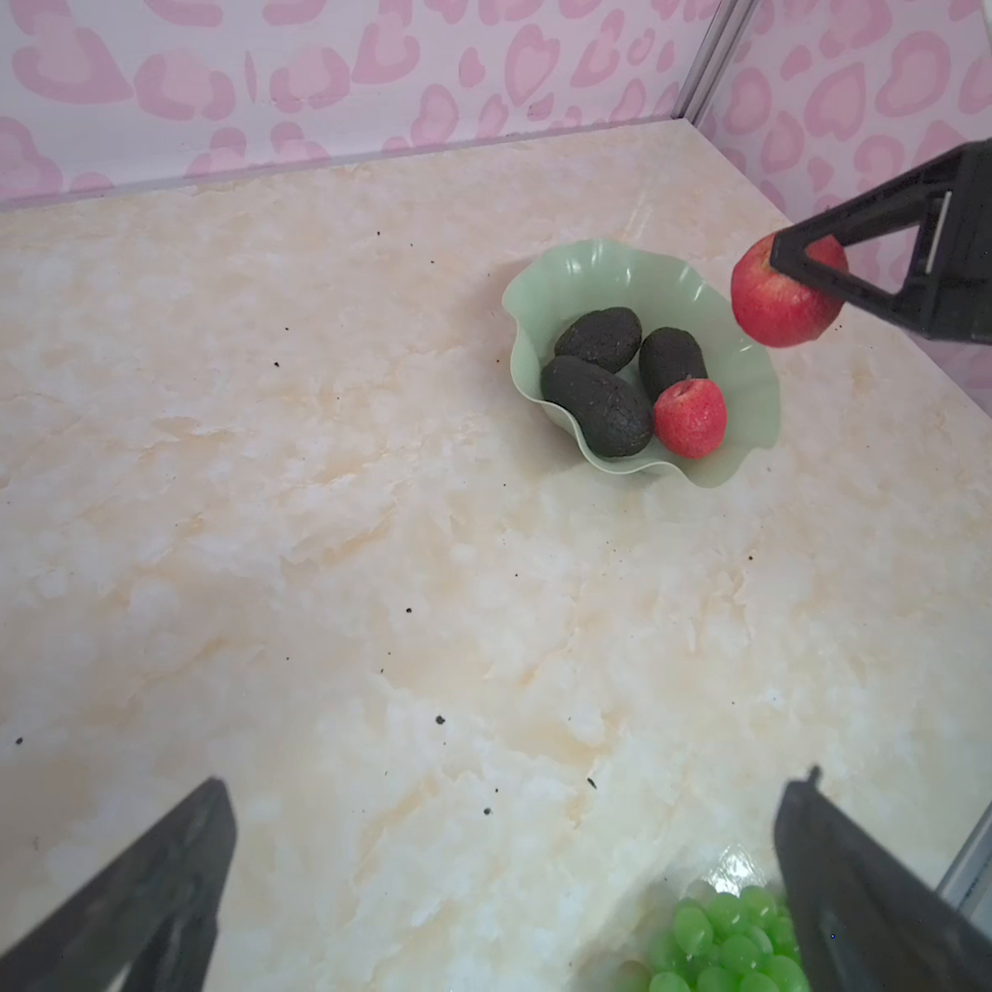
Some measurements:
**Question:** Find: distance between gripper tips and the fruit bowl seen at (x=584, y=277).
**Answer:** about 44.4 cm

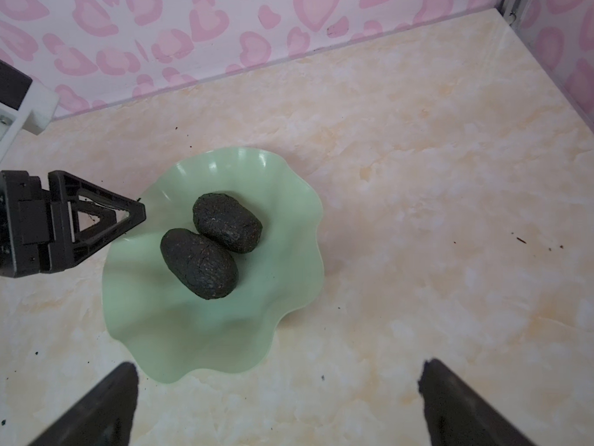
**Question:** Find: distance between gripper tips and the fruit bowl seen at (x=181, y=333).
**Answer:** about 22.0 cm

